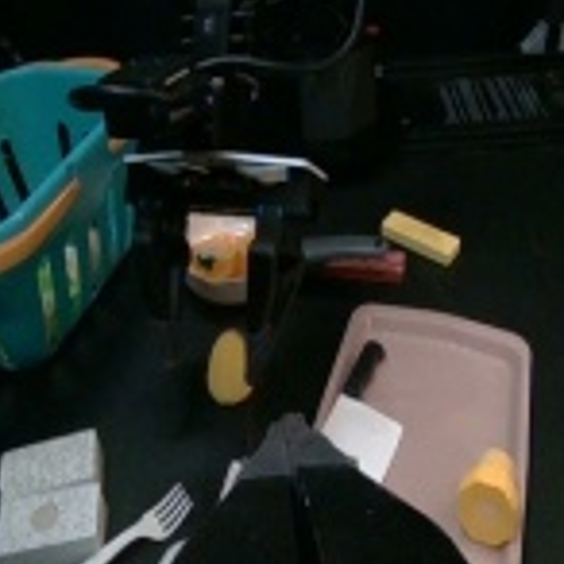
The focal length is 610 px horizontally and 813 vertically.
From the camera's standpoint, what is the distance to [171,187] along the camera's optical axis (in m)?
0.403

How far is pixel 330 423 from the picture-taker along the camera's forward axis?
47.4 centimetres

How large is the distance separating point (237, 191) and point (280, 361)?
0.581 ft

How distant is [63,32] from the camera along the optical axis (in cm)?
91.8

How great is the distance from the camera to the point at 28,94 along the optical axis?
2.084 ft

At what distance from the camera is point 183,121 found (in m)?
0.382

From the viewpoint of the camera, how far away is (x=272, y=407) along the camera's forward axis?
511 mm

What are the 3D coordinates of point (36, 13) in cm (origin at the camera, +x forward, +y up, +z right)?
(90.7, 29.3, -35.8)

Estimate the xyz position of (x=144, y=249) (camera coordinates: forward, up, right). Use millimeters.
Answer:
(416, 16, -94)

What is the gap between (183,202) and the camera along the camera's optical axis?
0.413 m

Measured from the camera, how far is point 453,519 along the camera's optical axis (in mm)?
427

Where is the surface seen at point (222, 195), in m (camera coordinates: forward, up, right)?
(0.407, 0.042, -0.040)

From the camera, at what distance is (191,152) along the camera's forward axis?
0.396 meters
